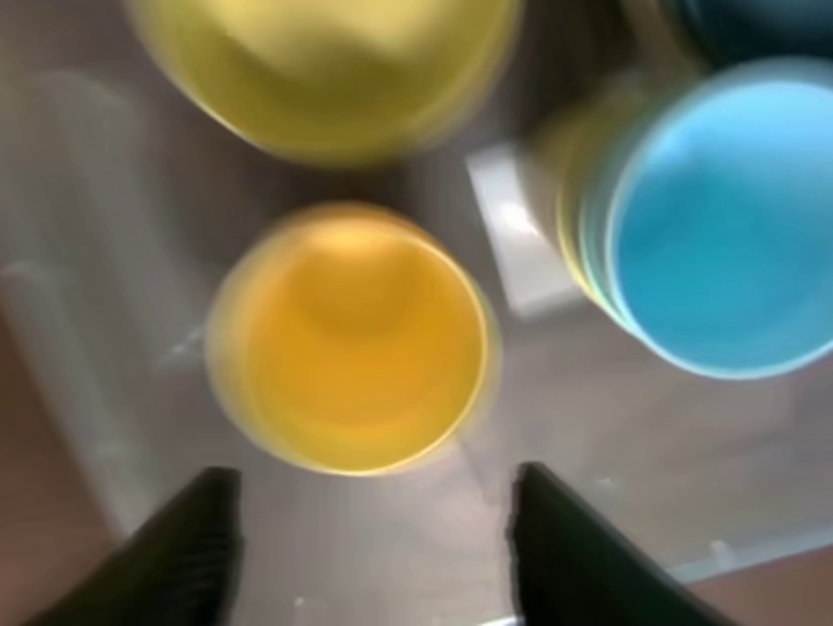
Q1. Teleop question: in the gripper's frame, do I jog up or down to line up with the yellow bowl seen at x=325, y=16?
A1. Up.

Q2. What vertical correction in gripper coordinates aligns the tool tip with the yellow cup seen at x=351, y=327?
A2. Down: 3.2 in.

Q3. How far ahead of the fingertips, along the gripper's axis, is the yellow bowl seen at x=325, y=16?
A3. Roughly 8.1 in.

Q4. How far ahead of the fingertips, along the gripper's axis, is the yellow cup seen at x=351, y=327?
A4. Roughly 7.2 in.

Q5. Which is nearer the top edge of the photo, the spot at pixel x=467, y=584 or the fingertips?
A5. The fingertips.

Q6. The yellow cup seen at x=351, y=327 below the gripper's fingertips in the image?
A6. No.

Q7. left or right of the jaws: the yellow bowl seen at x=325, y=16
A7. Left.

